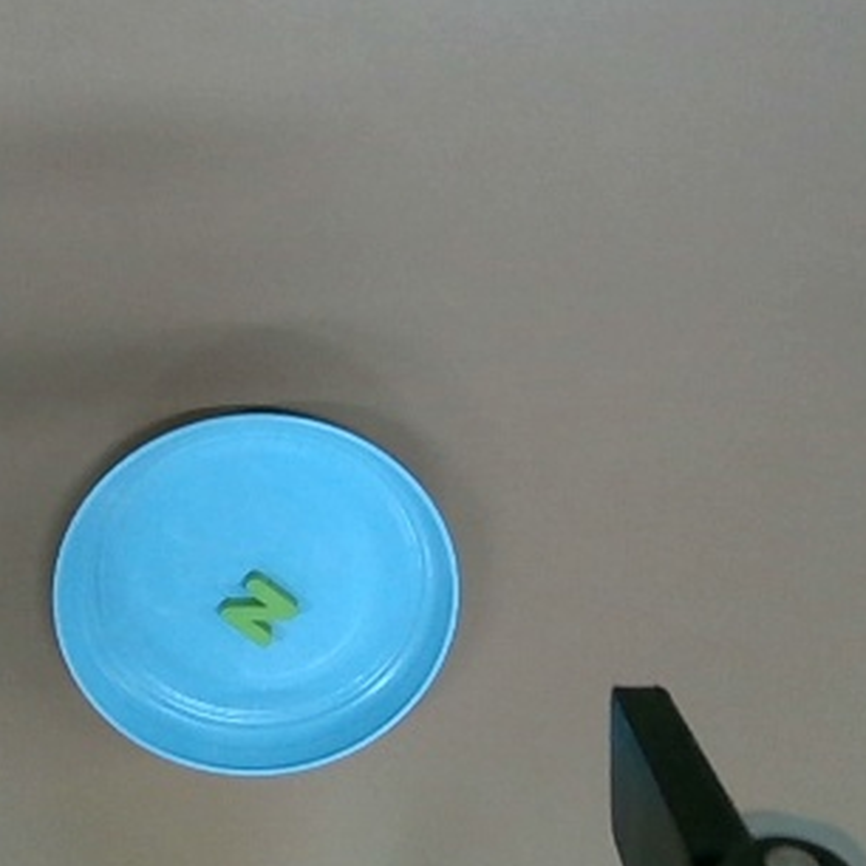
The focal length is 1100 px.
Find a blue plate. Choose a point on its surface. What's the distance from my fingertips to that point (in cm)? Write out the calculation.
Where the fingertips would meet: at (288, 708), depth ≈ 16.4 cm
Blue plate: at (256, 581), depth ≈ 54.7 cm
Ahead = object depth - fingertip depth = 54.7 - 16.4 = 38.3 cm
Right of the fingertips ≈ -4.1 cm
Down from the fingertips ≈ 7.6 cm
Straight-line distance = √(ahead² + right² + down²) = √(38.3² + (-4.1)² + 7.6²) = 39.3 cm
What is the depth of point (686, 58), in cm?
50.4
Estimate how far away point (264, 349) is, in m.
0.525
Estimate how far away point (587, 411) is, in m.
0.546
